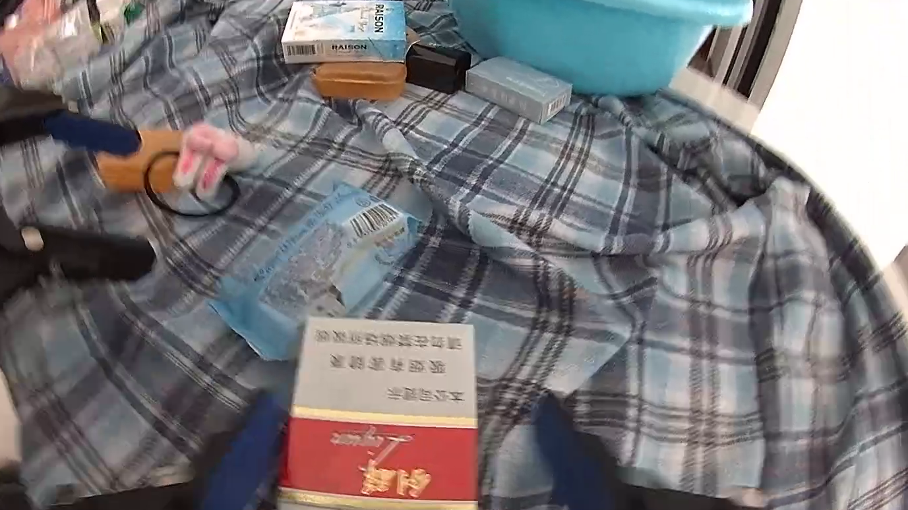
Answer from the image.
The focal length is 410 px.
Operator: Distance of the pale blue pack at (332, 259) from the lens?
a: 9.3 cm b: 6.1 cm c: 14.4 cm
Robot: c
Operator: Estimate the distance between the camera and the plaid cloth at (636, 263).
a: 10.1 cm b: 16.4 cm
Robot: b
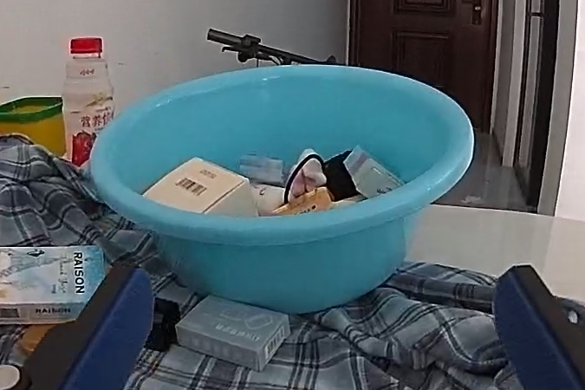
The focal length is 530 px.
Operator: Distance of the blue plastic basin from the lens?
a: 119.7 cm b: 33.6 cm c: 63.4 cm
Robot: b
